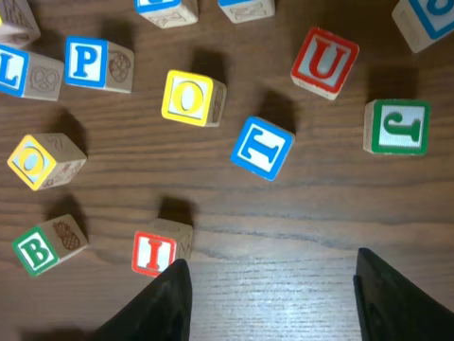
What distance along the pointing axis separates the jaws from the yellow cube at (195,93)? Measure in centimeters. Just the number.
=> 11.7
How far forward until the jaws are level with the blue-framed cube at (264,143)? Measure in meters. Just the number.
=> 0.101
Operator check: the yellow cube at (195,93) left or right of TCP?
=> left
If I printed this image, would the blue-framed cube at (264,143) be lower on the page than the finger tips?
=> no
